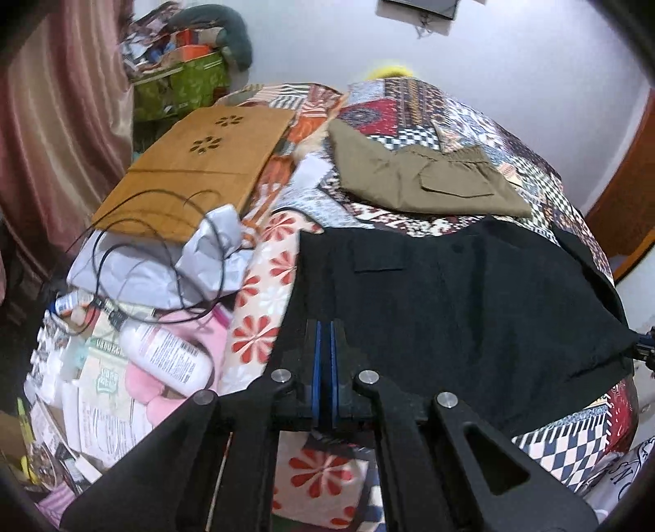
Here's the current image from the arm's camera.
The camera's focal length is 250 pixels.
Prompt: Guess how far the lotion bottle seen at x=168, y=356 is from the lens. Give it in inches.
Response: Approximately 10.1 in.

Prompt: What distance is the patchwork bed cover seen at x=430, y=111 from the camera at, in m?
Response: Approximately 0.552 m.

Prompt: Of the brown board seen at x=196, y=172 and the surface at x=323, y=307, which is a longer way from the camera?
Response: The brown board seen at x=196, y=172.

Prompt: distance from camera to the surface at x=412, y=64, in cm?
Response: Approximately 106.5 cm.

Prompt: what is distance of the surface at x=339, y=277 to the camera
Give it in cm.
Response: Approximately 21.5 cm.

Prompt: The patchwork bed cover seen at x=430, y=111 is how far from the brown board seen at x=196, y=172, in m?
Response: Approximately 0.596 m.

